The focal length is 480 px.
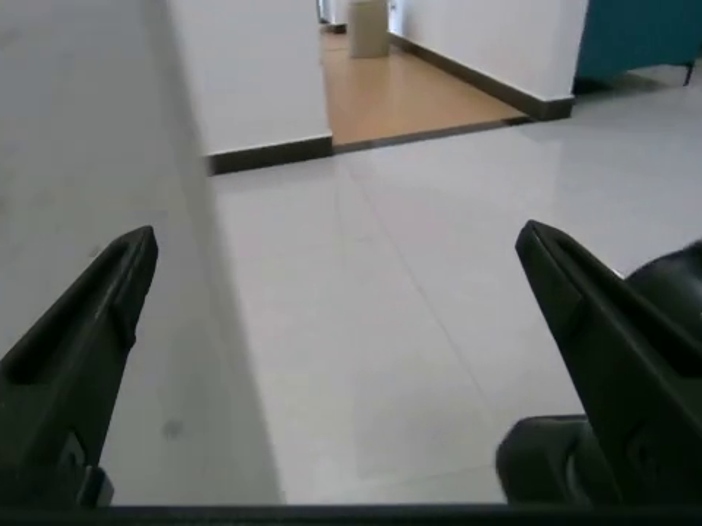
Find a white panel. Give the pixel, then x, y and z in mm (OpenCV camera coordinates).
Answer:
(2, 146), at (-205, -69, 265)

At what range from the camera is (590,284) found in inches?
4.29

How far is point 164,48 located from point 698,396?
0.294 m

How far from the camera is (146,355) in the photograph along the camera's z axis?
0.357 m

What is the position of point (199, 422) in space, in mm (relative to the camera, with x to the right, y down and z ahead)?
(-132, 139, 406)

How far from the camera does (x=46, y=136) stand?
10.70 inches

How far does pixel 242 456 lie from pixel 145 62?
34.5 cm

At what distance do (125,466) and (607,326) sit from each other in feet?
1.384

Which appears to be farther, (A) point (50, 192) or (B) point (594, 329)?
(A) point (50, 192)

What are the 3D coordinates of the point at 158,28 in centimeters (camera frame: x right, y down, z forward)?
(-11.1, -13.6, 27.0)

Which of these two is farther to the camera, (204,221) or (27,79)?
(204,221)

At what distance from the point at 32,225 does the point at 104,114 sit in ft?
0.281

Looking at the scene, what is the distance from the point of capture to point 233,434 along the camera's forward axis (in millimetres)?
425

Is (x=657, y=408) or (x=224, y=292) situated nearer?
(x=657, y=408)

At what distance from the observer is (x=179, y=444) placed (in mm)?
409

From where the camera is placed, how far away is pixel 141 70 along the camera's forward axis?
0.276 meters

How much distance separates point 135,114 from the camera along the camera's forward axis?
284 millimetres

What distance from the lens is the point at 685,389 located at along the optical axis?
8.2 cm

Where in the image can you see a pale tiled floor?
(427,292)
